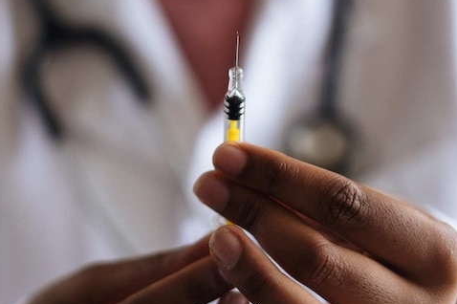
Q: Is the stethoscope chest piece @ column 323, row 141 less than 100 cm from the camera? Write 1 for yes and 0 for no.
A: 1
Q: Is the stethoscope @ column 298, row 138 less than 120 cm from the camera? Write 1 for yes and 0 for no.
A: 1
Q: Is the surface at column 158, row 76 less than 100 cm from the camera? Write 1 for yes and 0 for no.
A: 1
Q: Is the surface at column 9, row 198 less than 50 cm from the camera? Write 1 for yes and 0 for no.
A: 0
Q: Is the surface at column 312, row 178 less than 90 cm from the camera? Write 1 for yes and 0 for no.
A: 1
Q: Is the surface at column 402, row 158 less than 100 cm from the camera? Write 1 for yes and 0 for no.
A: 1
